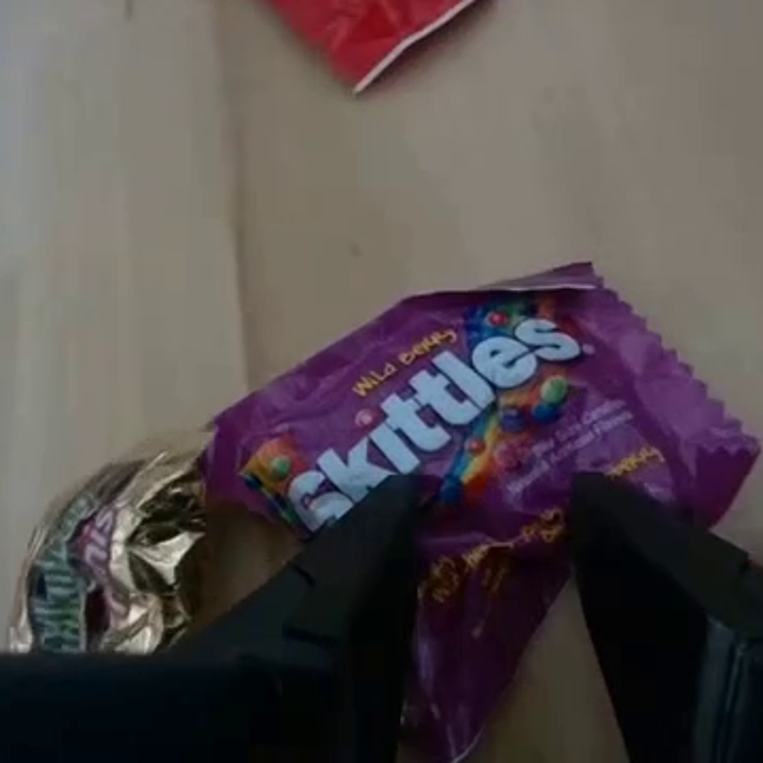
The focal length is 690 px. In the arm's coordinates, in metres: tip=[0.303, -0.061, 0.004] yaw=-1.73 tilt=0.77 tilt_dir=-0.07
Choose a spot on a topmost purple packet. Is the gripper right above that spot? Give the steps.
Topmost purple packet: at (509, 384)
Where the gripper would land: (485, 506)
Gap right in the picture ≈ 0.005 m
Gap up in the picture ≈ 0.018 m
Picture right, in the arm's axes = (cos(yaw), sin(yaw)) = (cos(-1.73), sin(-1.73)) = (-0.159, -0.987)
Picture up, in the arm's axes = (-sin(yaw), cos(yaw)) = (0.987, -0.159)
Move = gap right × picture right + gap up × picture up = 0.005 × (-0.159, -0.987) + 0.018 × (0.987, -0.159) = (0.017, -0.008) m
New position = tip + move = (0.303, -0.061) + (0.017, -0.008) = (0.320, -0.069) m
Length of the move = √(0.017² + (-0.008)²) = 0.019 m
Lined up (within 0.02 m)? 0.019 < 0.02, so yes
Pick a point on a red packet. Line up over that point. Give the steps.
Red packet: at (363, 32)
Where the gripper would land: (485, 506)
Gap right in the picture ≈ -0.023 m
Gap up in the picture ≈ 0.103 m
Picture right, in the arm's axes = (cos(yaw), sin(yaw)) = (cos(-1.73), sin(-1.73)) = (-0.159, -0.987)
Picture up, in the arm's axes = (-sin(yaw), cos(yaw)) = (0.987, -0.159)
Move = gap right × picture right + gap up × picture up = -0.023 × (-0.159, -0.987) + 0.103 × (0.987, -0.159) = (0.105, 0.006) m
New position = tip + move = (0.303, -0.061) + (0.105, 0.006) = (0.408, -0.055) m
Length of the move = √(0.105² + 0.006²) = 0.105 m
Lined up to begin with (within 0.02 m)? 0.105 ≥ 0.02, so no
